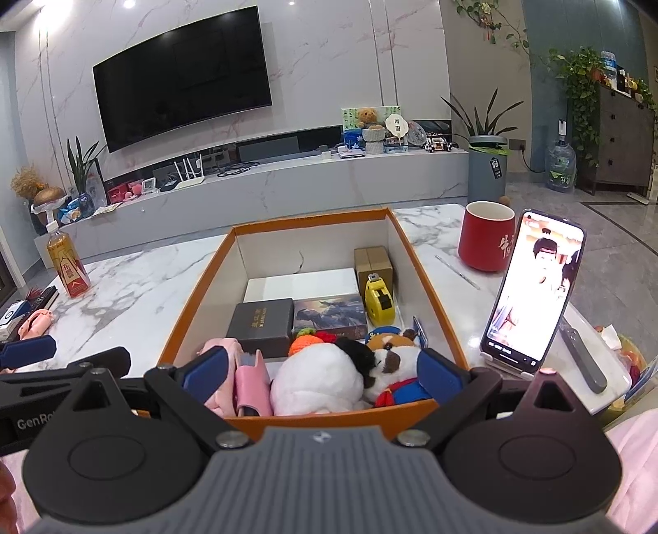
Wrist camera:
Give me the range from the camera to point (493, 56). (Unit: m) Close to 0.945 m.
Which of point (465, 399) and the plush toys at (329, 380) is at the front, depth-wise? Point (465, 399).
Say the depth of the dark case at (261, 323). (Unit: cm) I'd say 31.6 cm.
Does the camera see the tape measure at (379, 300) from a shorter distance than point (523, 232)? No
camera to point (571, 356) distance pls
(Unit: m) Somewhere near 0.247 m.
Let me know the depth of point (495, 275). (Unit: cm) Point (495, 275) sits about 38.5 cm away.
